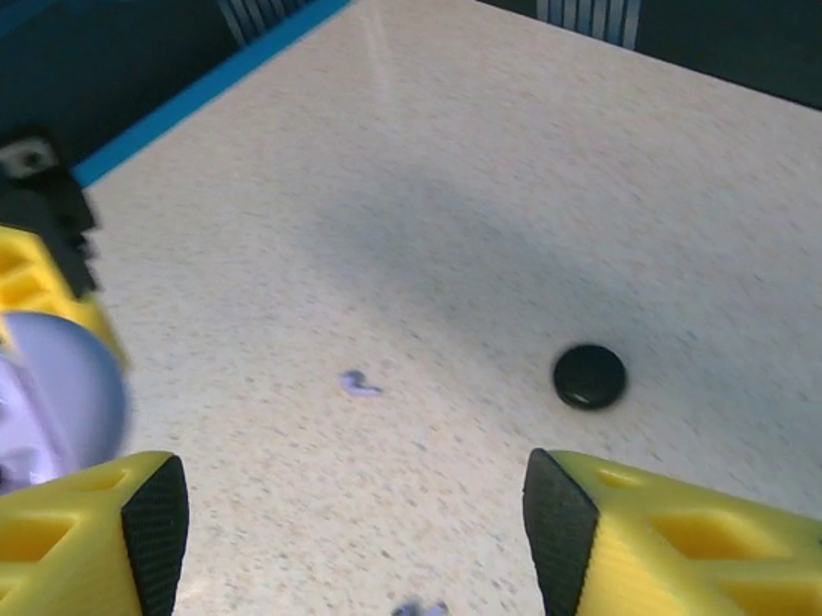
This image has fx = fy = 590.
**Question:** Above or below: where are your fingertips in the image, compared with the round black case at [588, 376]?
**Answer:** Below.

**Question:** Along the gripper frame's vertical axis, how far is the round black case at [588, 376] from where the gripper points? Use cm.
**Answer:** Down 17.4cm.

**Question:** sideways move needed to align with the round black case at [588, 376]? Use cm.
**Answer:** Right 16.2cm.

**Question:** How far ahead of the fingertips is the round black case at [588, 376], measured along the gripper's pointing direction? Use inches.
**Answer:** 10.0in.

